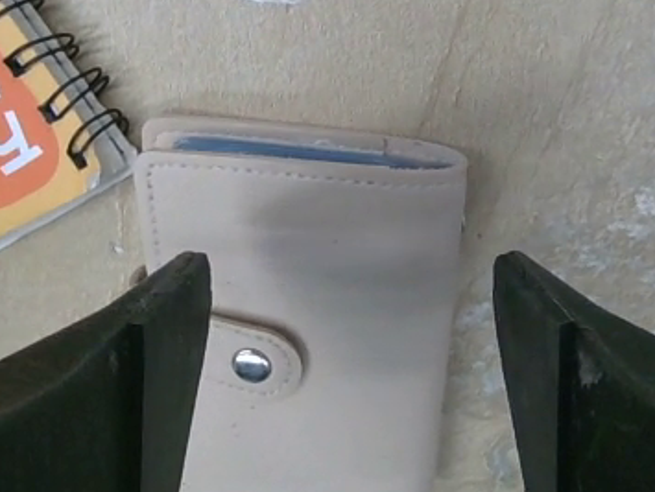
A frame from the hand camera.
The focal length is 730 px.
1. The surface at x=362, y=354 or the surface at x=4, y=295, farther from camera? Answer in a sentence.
Of the two, the surface at x=362, y=354 and the surface at x=4, y=295, the farther is the surface at x=4, y=295.
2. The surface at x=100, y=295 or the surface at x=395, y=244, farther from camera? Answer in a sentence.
Of the two, the surface at x=100, y=295 and the surface at x=395, y=244, the farther is the surface at x=100, y=295.
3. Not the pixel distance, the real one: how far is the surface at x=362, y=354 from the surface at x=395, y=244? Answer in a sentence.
The distance separating the surface at x=362, y=354 and the surface at x=395, y=244 is roughly 0.033 meters.
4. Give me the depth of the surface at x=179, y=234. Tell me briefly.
The surface at x=179, y=234 is at a depth of 0.174 meters.
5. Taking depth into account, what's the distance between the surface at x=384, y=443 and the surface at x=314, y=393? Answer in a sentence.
The surface at x=314, y=393 lies at a distance from the surface at x=384, y=443 of about 0.023 meters.
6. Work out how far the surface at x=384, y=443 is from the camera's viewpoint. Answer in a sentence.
From where the picture was taken, the surface at x=384, y=443 is about 0.194 meters away.
